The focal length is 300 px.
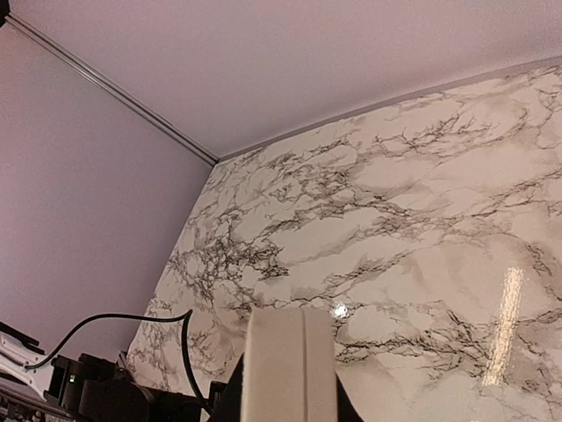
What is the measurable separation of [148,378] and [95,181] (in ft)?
1.943

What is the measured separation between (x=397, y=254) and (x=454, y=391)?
0.174m

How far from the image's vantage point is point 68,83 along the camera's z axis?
768mm

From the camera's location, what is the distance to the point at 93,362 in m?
0.280

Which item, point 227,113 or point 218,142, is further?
point 218,142

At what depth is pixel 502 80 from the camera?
32.0 centimetres

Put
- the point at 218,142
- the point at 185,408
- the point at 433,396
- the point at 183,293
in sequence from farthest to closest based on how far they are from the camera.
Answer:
the point at 218,142
the point at 183,293
the point at 185,408
the point at 433,396

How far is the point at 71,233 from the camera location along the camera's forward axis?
2.505 ft

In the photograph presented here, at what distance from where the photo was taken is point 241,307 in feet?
1.656

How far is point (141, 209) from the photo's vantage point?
90.9 cm

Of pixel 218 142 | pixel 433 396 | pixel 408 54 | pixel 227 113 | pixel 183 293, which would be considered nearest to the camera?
pixel 433 396

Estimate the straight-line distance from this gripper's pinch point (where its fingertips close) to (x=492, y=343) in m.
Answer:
0.236

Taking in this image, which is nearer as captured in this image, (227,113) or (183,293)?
(183,293)

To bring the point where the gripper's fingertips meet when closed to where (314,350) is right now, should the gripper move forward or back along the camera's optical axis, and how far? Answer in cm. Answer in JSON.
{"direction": "back", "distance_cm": 2.8}

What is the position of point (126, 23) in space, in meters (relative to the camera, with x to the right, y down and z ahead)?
(-0.355, -0.444, 0.571)

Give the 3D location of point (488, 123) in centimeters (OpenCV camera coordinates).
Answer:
(28.0, -11.1, 31.5)

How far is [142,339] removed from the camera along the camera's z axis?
2.426 ft

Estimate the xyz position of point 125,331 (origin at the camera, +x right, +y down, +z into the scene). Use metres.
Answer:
(-0.477, 0.392, 0.834)

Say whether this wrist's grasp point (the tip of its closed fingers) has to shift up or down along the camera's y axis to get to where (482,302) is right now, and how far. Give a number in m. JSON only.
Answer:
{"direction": "down", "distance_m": 0.039}

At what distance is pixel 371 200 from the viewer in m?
0.413

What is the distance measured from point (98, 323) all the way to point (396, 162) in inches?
36.17

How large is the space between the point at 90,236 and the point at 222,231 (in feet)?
1.458

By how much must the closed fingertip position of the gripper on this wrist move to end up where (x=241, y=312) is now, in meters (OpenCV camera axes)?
(-0.058, 0.126, 0.404)

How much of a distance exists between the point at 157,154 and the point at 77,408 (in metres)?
0.844

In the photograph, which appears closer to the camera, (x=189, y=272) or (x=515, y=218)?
(x=515, y=218)

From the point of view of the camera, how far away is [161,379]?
1.866 feet

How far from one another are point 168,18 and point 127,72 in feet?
1.022
